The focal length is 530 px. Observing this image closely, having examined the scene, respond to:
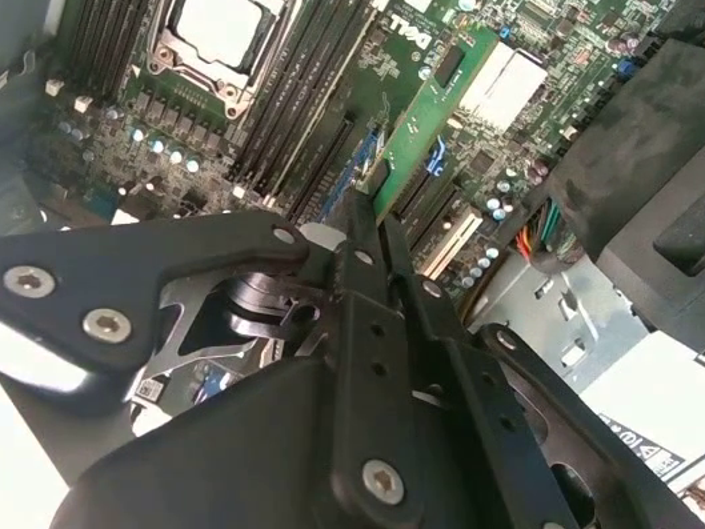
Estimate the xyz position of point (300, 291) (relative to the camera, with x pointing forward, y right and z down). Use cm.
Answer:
(11.7, -1.2, 0.6)

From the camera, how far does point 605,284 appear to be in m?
0.26

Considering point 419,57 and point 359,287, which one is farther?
point 419,57

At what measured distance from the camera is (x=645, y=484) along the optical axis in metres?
0.10

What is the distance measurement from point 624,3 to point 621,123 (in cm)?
7.5

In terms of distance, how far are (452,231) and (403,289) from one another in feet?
0.76

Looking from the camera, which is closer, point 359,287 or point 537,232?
point 359,287

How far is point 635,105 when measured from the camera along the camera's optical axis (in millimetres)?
266

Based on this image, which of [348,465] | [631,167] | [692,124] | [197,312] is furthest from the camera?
[631,167]

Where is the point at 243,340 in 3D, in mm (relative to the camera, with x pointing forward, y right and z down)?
(113, -24, 16)

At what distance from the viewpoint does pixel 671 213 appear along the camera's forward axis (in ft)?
0.71

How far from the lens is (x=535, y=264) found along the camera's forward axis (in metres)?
0.30

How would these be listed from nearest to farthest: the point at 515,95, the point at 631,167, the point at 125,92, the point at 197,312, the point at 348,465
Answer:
the point at 348,465 → the point at 197,312 → the point at 631,167 → the point at 515,95 → the point at 125,92

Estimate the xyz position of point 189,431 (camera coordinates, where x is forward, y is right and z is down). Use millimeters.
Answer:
(68, -21, 22)

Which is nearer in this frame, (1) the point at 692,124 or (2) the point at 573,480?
(2) the point at 573,480

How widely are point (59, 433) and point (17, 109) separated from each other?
0.34m

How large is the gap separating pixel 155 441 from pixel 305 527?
2.1cm

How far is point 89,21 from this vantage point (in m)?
0.32

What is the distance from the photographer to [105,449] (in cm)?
7.0

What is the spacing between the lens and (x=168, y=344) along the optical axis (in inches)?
3.77

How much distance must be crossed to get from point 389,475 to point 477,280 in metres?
0.32

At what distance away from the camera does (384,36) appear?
0.31 meters

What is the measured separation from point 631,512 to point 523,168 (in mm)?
276
